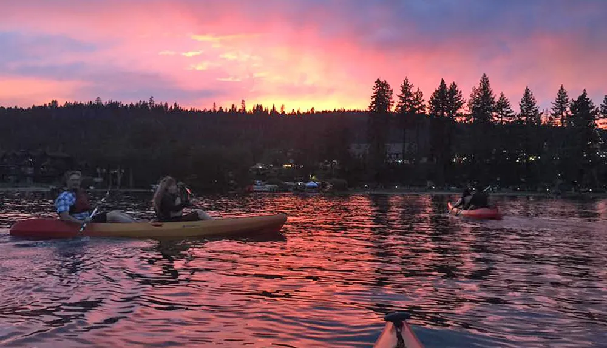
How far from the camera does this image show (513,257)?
12.5m

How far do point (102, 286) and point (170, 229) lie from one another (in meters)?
6.15

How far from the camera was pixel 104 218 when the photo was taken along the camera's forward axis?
15180 mm

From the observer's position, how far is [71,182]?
1438cm

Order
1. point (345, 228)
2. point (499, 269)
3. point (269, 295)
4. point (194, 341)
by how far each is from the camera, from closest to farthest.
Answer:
point (194, 341) < point (269, 295) < point (499, 269) < point (345, 228)

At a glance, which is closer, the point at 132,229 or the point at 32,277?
the point at 32,277

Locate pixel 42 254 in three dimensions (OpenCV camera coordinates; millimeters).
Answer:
(-6196, 1914, 11836)

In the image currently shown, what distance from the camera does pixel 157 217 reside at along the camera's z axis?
50.9 ft

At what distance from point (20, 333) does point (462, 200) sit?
2354 centimetres

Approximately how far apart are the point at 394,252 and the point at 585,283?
4.70 meters

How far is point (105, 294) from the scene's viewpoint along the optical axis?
26.4ft

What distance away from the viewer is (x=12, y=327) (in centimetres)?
623

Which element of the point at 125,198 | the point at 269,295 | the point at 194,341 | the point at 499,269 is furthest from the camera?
the point at 125,198

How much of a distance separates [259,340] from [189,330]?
3.11 ft

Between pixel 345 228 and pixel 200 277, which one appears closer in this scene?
pixel 200 277

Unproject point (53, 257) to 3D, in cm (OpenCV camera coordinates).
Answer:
(-580, 193, 1155)

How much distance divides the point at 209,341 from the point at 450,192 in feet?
225

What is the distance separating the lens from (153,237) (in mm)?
14609

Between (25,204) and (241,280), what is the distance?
1297 inches

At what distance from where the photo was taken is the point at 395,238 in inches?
648

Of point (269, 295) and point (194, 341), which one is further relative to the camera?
point (269, 295)

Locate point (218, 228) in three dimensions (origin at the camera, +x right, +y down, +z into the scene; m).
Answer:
(-2.61, 1.69, 15.41)

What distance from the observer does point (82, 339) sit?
5.89 m
